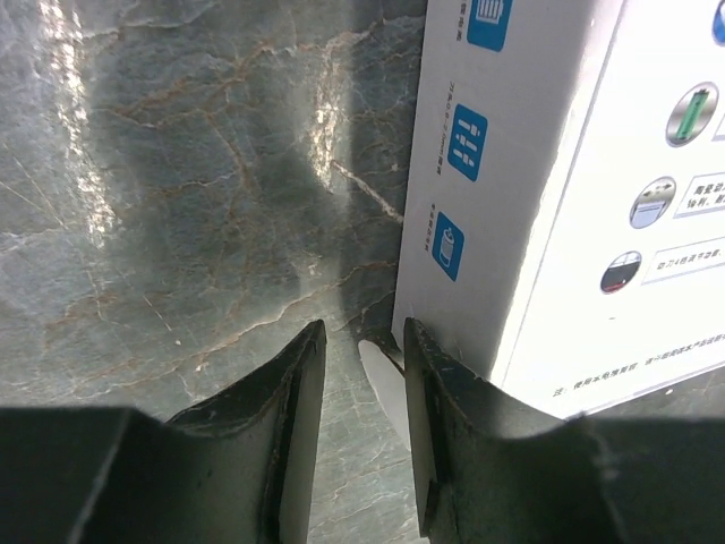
Question: i need the depth for the box wall near (532, 170)
(Unit: cm)
Answer: 9.0

Question: Say which is nearer to the lens: point (639, 258) or point (306, 307).
Answer: point (639, 258)

Question: Does point (701, 464) appear deeper in the image than point (272, 183)? True or false?
Answer: false

Question: How much is the distance from point (306, 307) to the box wall near (532, 170) (cm)?
Answer: 9.7

Question: In three-dimensional space, how far apart are point (469, 64) and point (639, 50) (cm)?
Answer: 3.7

Question: Length of the straight line joining point (701, 464) and point (272, 183) (cm)?
Answer: 12.0

Question: Say which is nearer to the lens: point (639, 50) or point (469, 64).
Answer: point (639, 50)

